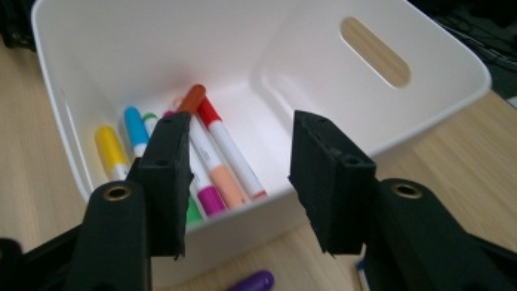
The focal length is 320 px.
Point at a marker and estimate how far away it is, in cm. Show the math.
Position in the image: (107, 140)
Endpoints: (100, 157), (122, 149)
Size in the image = √((122 - 100)² + (157 - 149)²) = 23 px
True size ≈ 2.0 cm
Distance from the camera = focal length · true size / size in the image = 320 · 2.0 / 23 = 27.8 cm
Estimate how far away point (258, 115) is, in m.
0.346
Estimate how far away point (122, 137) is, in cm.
30.5
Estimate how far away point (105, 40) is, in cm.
24.9
